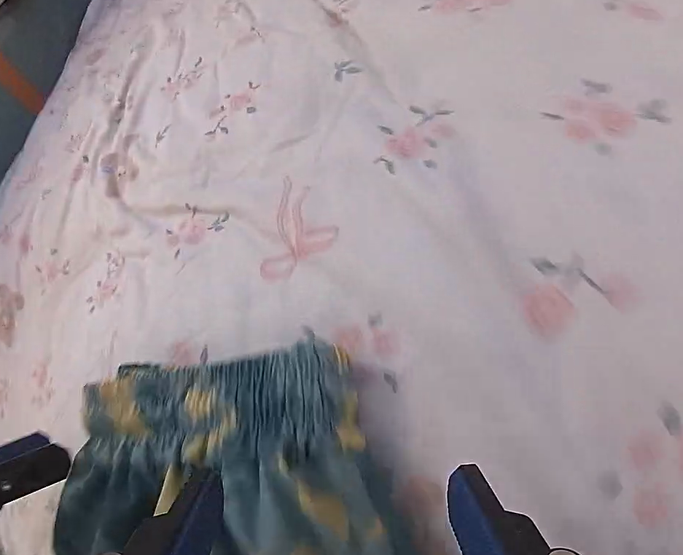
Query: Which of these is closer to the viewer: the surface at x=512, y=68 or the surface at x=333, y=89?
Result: The surface at x=512, y=68.
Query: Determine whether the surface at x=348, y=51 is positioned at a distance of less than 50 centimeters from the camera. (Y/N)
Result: Y.
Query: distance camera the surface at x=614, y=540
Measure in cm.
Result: 10.8 centimeters.
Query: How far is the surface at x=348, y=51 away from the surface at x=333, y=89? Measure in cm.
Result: 3.3 centimeters.
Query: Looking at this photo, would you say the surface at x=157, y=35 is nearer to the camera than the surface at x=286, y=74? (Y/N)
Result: N.
